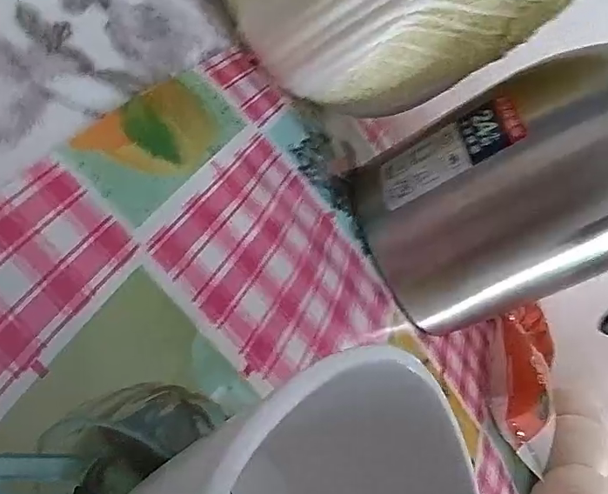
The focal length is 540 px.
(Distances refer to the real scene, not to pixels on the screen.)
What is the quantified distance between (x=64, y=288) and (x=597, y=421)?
43.8 cm

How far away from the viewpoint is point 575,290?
0.501 m

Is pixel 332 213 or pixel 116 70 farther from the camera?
pixel 332 213

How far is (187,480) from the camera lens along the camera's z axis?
8.5 cm

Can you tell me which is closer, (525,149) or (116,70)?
(116,70)

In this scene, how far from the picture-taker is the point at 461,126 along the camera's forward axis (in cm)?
29.6

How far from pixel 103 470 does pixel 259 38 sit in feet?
0.796

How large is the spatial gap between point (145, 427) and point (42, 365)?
39 mm

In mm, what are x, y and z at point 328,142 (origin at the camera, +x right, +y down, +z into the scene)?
(18, -68, 345)

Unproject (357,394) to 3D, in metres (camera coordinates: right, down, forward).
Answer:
(0.015, 0.037, 0.133)

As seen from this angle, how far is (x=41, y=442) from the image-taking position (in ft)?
0.422

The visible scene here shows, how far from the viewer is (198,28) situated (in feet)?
0.973

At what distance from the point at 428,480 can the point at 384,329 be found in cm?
15.7

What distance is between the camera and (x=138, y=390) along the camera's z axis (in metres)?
0.161

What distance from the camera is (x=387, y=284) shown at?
12.67 inches

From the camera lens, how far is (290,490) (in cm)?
15.5

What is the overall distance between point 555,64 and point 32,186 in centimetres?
27.1

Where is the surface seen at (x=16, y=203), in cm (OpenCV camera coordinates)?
(-9.2, -1.7, 15.7)

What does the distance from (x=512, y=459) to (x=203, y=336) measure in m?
0.305

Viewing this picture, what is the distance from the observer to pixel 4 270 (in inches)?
5.65

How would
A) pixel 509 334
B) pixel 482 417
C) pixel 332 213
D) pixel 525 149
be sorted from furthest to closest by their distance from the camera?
pixel 509 334 > pixel 482 417 > pixel 332 213 > pixel 525 149

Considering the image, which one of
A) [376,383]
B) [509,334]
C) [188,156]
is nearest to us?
[376,383]

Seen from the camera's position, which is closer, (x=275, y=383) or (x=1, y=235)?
(x=1, y=235)
